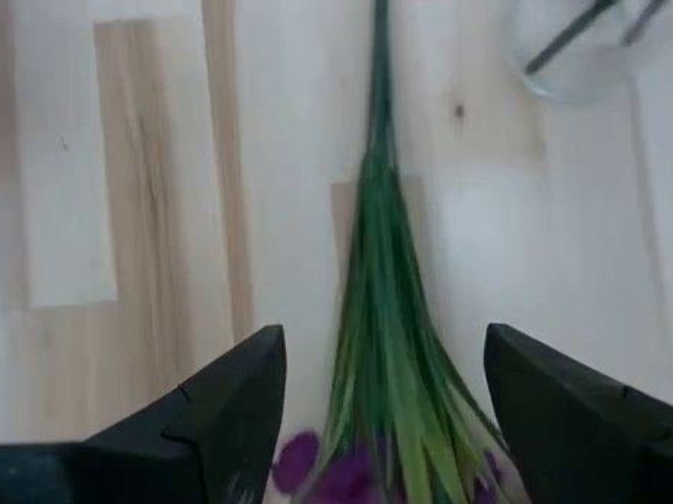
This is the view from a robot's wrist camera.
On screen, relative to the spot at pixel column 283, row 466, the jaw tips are higher.
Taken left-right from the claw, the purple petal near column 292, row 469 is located 1.2 inches to the left.
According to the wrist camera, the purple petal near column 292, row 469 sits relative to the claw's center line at 3.5 inches down.
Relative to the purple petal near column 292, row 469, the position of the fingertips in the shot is higher.
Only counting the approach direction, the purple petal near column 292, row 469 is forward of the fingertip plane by 2.1 inches.
